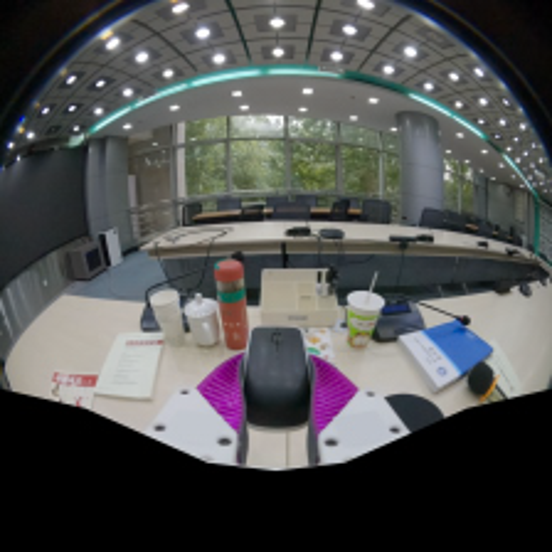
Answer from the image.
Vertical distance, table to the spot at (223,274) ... 20 centimetres.
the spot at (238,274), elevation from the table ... 20 centimetres.
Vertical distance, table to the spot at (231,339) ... 3 centimetres.
